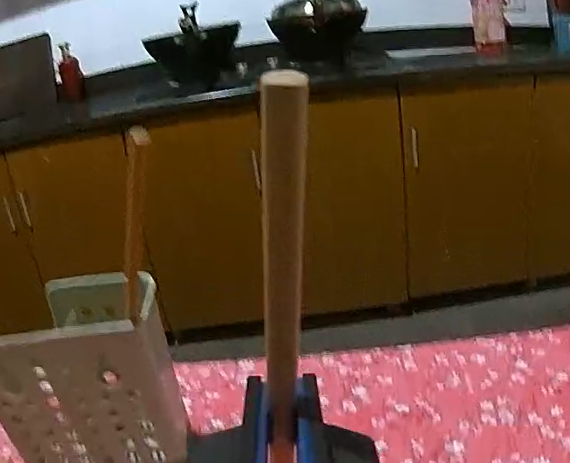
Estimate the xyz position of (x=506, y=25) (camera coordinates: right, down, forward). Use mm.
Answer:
(861, -813, 1801)

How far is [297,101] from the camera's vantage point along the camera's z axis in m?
0.07

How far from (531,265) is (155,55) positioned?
137.7 centimetres

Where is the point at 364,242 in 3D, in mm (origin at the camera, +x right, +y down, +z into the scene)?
(235, 31, 1527)

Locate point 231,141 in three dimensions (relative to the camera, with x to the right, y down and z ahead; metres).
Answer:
(-0.144, -0.244, 1.396)

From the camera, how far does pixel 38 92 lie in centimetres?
181.4

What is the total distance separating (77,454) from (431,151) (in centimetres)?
129.2

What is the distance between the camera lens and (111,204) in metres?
1.45

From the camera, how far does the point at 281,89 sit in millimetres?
73

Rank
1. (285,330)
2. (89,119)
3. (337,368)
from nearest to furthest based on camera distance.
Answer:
1. (285,330)
2. (337,368)
3. (89,119)

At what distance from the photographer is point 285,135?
0.251 ft

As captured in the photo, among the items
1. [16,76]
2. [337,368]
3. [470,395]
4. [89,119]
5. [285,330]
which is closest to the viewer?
[285,330]

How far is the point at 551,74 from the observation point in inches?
52.80

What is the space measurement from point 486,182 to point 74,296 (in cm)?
135.8

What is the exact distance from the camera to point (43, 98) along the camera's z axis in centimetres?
182.3

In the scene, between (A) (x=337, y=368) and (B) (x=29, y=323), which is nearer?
(A) (x=337, y=368)

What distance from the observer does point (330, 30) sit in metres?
1.50

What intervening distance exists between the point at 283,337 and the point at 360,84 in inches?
52.67

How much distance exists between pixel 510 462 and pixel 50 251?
147.2 cm

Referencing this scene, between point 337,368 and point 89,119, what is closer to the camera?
point 337,368

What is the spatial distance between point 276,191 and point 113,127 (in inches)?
55.08

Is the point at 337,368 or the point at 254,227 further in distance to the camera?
the point at 254,227

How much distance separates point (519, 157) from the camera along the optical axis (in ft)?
4.70
